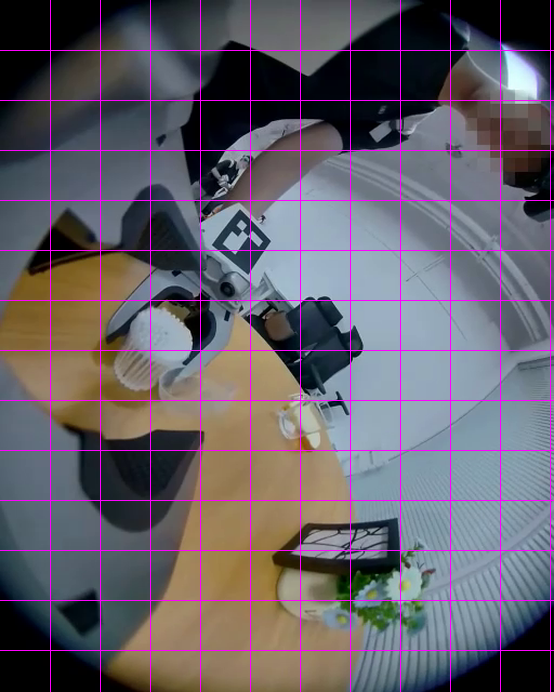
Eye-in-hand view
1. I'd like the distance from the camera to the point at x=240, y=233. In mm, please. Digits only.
154
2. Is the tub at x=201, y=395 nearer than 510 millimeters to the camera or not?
Yep
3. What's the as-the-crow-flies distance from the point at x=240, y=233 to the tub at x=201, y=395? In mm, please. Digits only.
212
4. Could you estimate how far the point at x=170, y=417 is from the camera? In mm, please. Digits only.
156
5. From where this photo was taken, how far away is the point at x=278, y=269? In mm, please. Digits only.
2294
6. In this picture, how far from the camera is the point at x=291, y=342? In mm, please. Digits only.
1731
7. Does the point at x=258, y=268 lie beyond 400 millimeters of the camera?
Nope
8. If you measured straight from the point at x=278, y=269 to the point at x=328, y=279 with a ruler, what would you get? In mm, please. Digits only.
775
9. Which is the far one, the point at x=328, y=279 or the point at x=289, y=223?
point at x=289, y=223
